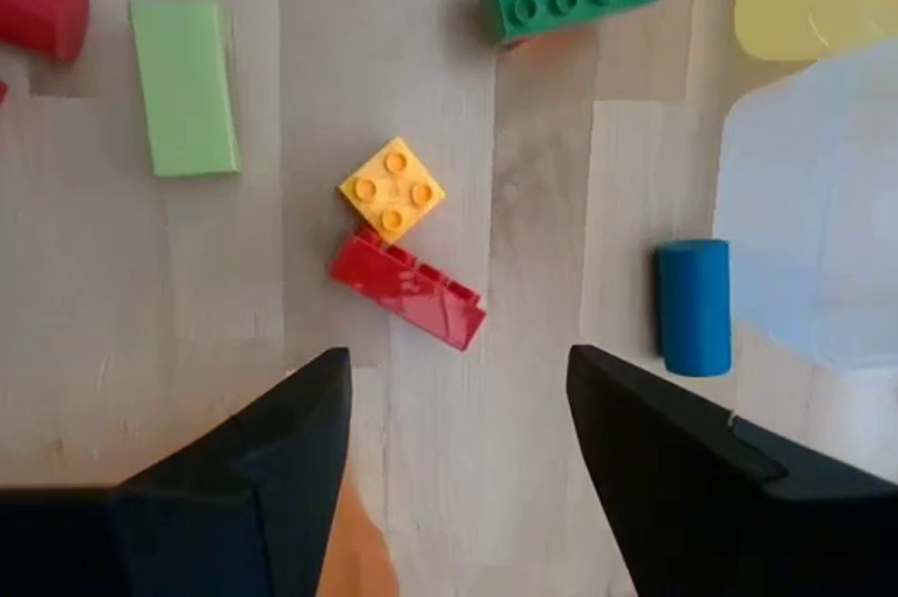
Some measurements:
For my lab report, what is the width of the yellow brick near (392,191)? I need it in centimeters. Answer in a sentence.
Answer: The real-world width of the yellow brick near (392,191) is close to 3.1 centimeters.
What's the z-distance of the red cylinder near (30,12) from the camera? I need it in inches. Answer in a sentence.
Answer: Seen from the camera, the red cylinder near (30,12) lies at a depth of 7.3 inches.
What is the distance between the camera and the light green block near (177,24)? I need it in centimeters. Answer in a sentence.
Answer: The distance between the lens and the light green block near (177,24) is 19.6 centimeters.
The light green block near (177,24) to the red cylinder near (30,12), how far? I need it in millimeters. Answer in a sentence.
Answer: A straight line from the light green block near (177,24) to the red cylinder near (30,12) would be 47 millimeters long.
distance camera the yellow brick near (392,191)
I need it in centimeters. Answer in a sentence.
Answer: The range from the camera to the yellow brick near (392,191) is 22.7 centimeters.
